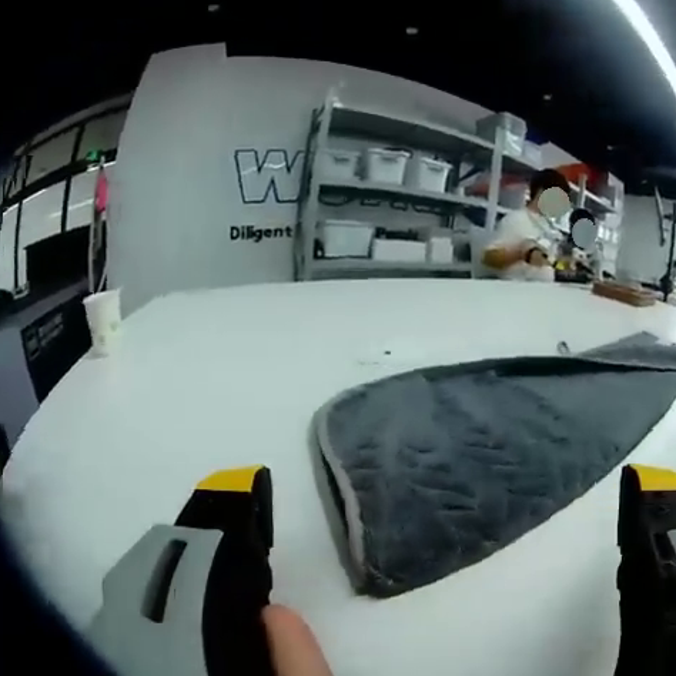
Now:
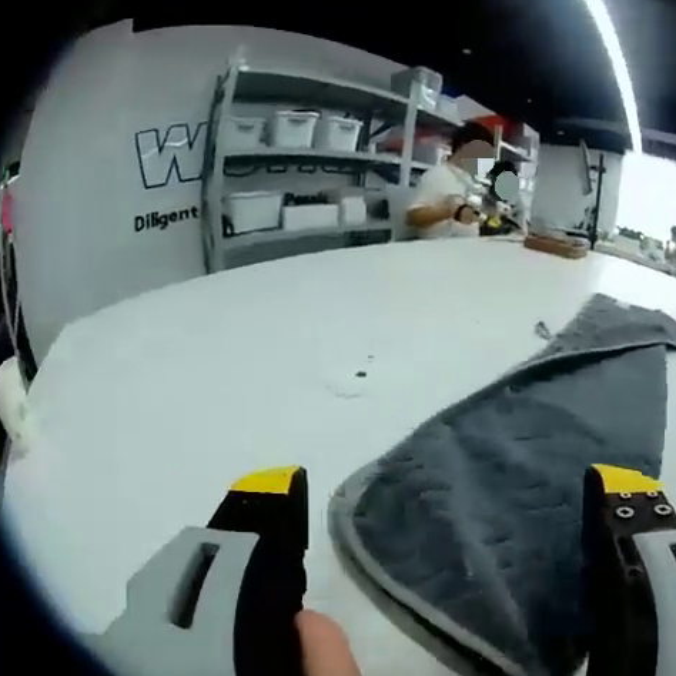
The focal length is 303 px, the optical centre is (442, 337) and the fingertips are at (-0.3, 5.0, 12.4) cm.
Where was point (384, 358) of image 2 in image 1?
[411, 345]
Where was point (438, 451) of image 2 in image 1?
[415, 389]
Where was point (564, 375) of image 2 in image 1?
[555, 376]
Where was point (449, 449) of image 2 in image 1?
[426, 391]
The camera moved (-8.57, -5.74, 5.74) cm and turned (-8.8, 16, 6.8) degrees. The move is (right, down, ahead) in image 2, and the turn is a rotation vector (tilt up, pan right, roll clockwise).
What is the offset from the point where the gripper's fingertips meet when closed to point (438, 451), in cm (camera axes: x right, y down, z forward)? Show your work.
Same point in image 1: (415, 389)
Lens distortion: small
With the camera's turn undone = (415, 389) rotated by (8.8, -16, -6.8) degrees = (330, 352)
Parallax in x = 330 - 438 = -108 px
Pixels from centre = 330 - 442 = -112 px
Depth = (focal length · move right - pixels from centre · move ahead) / parallax = (303 · (-8.57) - (-112) · 5.74) / (-108) = (-2596.71 - (-642.88)) / (-108) = -1953.83 / (-108) = 18.1 cm
Right of the camera ≈ -0.2 cm
Down from the camera ≈ 7.2 cm
From the fingertips = (right, down, depth) - fingertips = (-0.2, 7.2, 18.1) - (-0.3, 5.0, 12.4) = (0.1, 2.2, 5.7) cm
Between the fingers? no
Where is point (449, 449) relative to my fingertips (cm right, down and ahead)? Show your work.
Same point in image 1: (426, 391)
Lens distortion: small
With the camera's turn undone = (426, 391) rotated by (8.8, -16, -6.8) degrees = (343, 352)
Parallax in x = 343 - 449 = -106 px
Pixels from centre = 343 - 442 = -99 px
Depth = (focal length · move right - pixels from centre · move ahead) / parallax = (303 · (-8.57) - (-99) · 5.74) / (-106) = (-2596.71 - (-568.26)) / (-106) = -2028.45 / (-106) = 19.1 cm
Right of the camera ≈ 0.5 cm
Down from the camera ≈ 7.5 cm
From the fingertips = (right, down, depth) - fingertips = (0.5, 7.5, 19.1) - (-0.3, 5.0, 12.4) = (0.8, 2.5, 6.7) cm
Between the fingers? no
